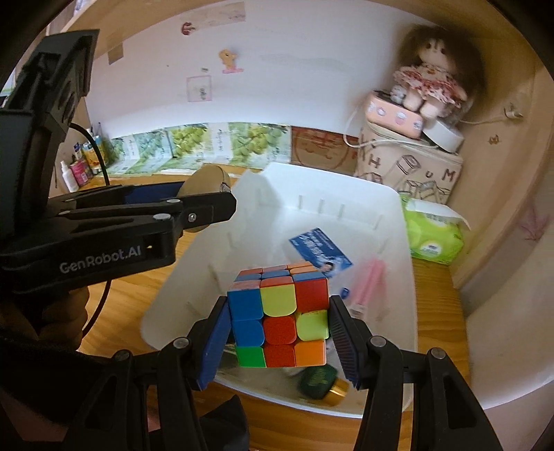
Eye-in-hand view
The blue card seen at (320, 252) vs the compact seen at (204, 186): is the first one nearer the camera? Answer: No
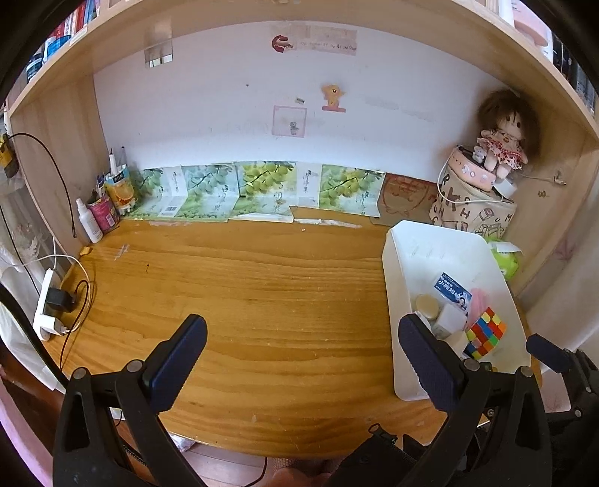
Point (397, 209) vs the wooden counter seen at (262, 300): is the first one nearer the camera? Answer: No
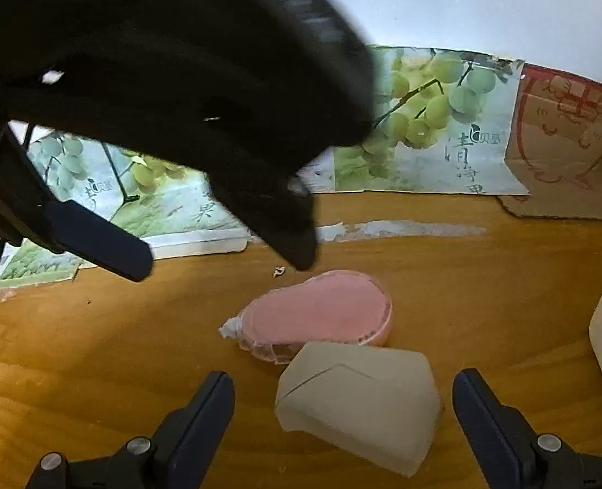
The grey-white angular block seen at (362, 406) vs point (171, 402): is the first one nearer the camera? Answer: Yes
